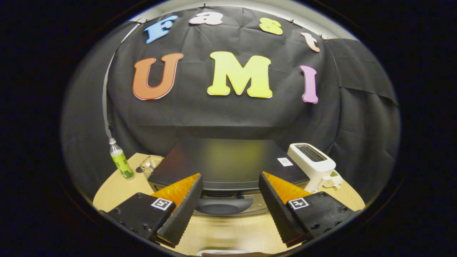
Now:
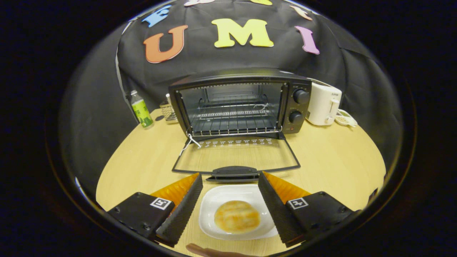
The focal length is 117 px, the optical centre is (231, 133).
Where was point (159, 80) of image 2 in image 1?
[143, 123]
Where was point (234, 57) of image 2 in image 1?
[226, 111]
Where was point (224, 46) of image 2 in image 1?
[217, 95]
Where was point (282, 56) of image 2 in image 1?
[278, 111]
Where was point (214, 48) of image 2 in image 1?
[206, 95]
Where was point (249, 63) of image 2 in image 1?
[241, 119]
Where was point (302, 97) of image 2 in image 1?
hidden
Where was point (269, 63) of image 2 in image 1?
[263, 120]
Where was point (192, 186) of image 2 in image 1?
on the gripper
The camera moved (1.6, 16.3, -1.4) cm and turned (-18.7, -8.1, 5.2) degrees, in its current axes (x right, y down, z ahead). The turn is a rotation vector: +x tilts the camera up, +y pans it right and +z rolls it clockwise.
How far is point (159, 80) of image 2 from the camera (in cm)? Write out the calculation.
Same point in image 1: (143, 123)
Lens distortion: too large to triangulate
Depth by eye ≈ 51.5 cm
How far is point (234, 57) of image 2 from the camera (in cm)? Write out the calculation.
Same point in image 1: (226, 111)
Lens distortion: too large to triangulate
Depth by eye ≈ 48.0 cm
